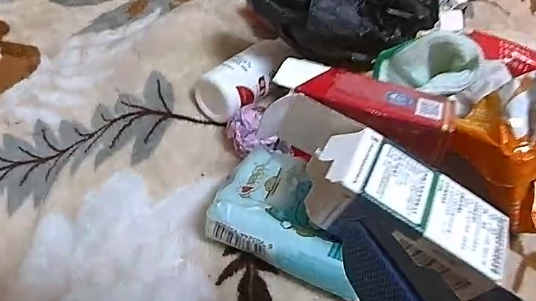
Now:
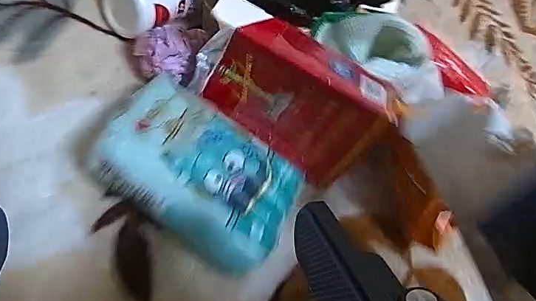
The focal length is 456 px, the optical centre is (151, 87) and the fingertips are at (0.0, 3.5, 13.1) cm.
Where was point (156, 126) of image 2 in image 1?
[257, 187]
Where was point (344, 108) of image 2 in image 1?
[408, 131]
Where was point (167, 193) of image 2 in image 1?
[276, 241]
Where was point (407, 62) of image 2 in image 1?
[466, 69]
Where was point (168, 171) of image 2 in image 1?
[273, 222]
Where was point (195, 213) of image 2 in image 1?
[303, 253]
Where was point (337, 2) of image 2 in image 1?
[390, 38]
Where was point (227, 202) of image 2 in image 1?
[328, 238]
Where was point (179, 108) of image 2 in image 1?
[274, 168]
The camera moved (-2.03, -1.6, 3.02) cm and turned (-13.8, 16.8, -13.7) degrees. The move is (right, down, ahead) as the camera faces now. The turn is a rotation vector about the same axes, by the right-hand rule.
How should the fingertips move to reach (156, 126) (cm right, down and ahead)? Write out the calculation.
Same point in image 1: (257, 187)
Lens distortion: small
Corrected for the turn = (257, 187) rotated by (13.8, -16.8, 13.7) degrees = (109, 81)
Disparity in x = 109 - 156 = -47 px
Pixels from centre = 109 - 151 = -42 px
Depth = (focal length * move right - pixels from centre * move ahead) / disparity = (456 * (-2.03) - (-42) * 3.02) / (-47) = (-925.68 - (-126.84)) / (-47) = -798.84 / (-47) = 17.0 cm
Right of the camera = (x - centre x) * depth / focal length = (156 - 151) * 17.0 / 456 = 0.2 cm
Down from the camera = (y - centre y) * depth / focal length = (126 - 87) * 17.0 / 456 = 1.5 cm
Offset = (right, down, depth) - fingertips = (0.2, 1.5, 17.0) - (0.0, 3.5, 13.1) = (0.2, -2.0, 3.9) cm
Between the fingers? no
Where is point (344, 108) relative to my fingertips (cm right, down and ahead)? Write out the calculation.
Same point in image 1: (408, 131)
Lens distortion: too large to triangulate
Estimated depth: about 16.9 cm
Right of the camera: about 7.6 cm
Down from the camera: about 0.8 cm
Offset = (right, down, depth) - fingertips = (7.6, 0.8, 16.9) - (0.0, 3.5, 13.1) = (7.6, -2.7, 3.8) cm
Between the fingers? no
